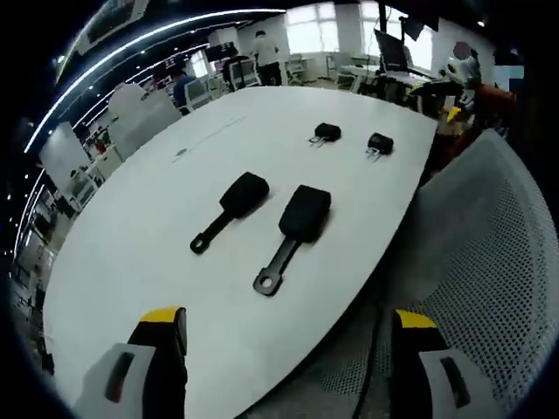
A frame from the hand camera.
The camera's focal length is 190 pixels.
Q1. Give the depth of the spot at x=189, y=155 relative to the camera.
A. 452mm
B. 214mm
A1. A.

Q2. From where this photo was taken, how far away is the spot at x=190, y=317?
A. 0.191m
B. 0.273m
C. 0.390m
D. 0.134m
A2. A.

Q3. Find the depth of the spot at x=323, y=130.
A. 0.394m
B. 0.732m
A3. A.

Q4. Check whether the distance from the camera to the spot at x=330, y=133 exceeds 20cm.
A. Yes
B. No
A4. A.

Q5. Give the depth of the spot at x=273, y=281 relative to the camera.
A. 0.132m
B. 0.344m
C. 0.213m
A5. C.

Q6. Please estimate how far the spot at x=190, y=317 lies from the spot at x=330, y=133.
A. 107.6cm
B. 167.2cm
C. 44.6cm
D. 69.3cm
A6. C.

